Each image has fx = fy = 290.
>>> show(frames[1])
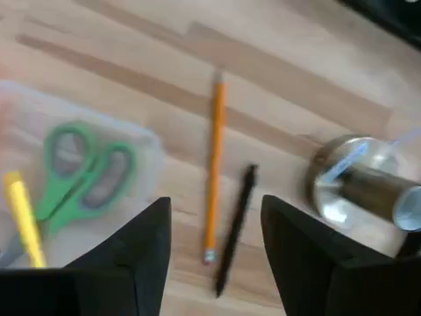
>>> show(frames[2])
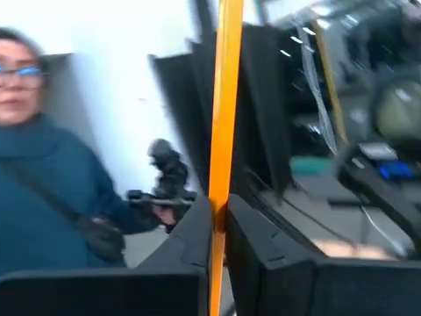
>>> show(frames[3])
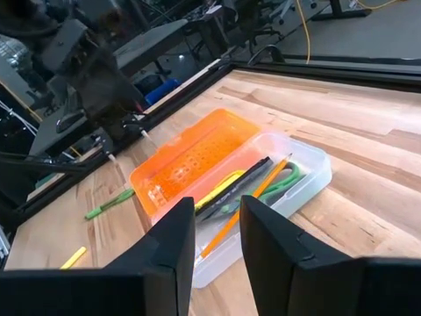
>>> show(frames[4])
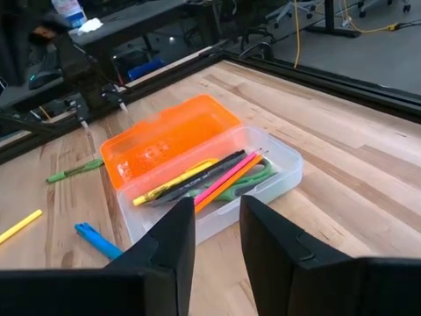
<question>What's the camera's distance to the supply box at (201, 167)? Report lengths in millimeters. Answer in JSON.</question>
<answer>{"answer_mm": 413}</answer>
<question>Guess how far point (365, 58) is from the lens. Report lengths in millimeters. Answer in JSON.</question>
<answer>{"answer_mm": 2594}</answer>
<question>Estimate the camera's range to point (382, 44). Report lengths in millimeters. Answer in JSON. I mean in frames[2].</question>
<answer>{"answer_mm": 2745}</answer>
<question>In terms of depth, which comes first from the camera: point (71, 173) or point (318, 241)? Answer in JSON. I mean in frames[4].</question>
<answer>{"answer": "point (318, 241)"}</answer>
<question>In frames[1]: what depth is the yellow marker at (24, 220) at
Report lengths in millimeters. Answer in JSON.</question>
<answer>{"answer_mm": 217}</answer>
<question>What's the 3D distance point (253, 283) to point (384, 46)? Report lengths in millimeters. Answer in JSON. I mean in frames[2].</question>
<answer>{"answer_mm": 3283}</answer>
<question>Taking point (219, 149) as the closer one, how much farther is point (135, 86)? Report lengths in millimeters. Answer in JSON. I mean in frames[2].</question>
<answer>{"answer_mm": 2134}</answer>
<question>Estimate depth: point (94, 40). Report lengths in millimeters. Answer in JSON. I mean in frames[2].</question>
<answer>{"answer_mm": 2149}</answer>
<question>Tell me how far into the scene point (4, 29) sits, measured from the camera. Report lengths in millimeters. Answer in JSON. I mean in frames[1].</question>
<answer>{"answer_mm": 195}</answer>
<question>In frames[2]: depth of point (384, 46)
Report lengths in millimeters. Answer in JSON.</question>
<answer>{"answer_mm": 2733}</answer>
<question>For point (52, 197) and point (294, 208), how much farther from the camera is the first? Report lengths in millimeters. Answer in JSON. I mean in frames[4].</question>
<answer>{"answer_mm": 153}</answer>
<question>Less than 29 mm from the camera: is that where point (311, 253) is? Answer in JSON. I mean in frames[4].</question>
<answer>{"answer": false}</answer>
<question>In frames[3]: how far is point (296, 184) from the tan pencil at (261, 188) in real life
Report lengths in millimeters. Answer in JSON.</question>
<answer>{"answer_mm": 51}</answer>
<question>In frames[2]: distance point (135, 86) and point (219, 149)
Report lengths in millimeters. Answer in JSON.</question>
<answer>{"answer_mm": 2289}</answer>
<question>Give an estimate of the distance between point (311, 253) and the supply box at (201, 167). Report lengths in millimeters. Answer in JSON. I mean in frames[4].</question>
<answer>{"answer_mm": 351}</answer>
